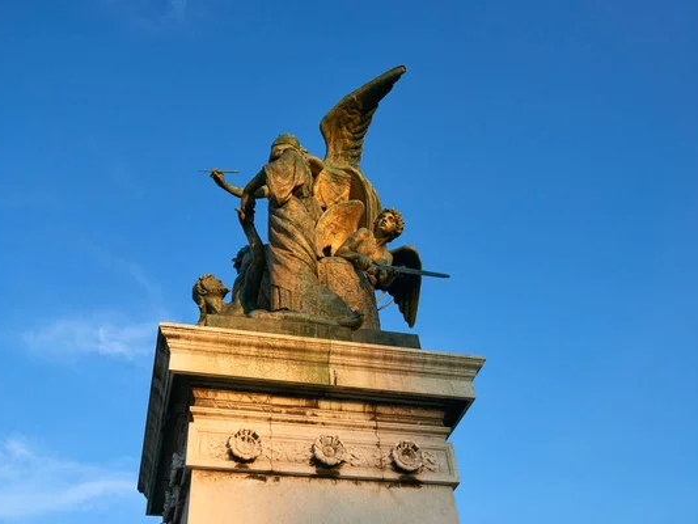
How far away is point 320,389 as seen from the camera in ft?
19.5

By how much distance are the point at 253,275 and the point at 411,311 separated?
1908 mm

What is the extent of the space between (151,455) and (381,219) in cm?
349

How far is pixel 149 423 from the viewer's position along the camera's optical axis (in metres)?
6.80

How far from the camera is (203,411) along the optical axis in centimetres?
570

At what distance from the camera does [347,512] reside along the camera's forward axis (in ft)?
18.1

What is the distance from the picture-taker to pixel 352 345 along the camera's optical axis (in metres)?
6.13

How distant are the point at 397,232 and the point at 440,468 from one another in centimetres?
321

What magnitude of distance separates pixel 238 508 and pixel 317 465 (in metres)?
0.67

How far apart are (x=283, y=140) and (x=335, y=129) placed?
175 cm

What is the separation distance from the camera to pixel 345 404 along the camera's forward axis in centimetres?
604

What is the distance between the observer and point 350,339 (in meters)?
6.53

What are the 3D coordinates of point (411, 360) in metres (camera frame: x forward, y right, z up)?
(6.24, 0.52, -0.81)

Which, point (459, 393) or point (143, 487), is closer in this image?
point (459, 393)

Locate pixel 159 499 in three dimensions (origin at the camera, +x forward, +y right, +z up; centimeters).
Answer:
(746, -188, -236)

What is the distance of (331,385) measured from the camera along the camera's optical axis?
5.93m

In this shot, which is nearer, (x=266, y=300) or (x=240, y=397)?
(x=240, y=397)

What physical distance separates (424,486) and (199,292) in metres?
3.04

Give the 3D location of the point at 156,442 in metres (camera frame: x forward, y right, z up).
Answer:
(6.76, -1.73, -1.62)

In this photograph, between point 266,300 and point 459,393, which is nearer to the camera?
point 459,393

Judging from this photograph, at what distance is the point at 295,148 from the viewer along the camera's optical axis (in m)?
8.03
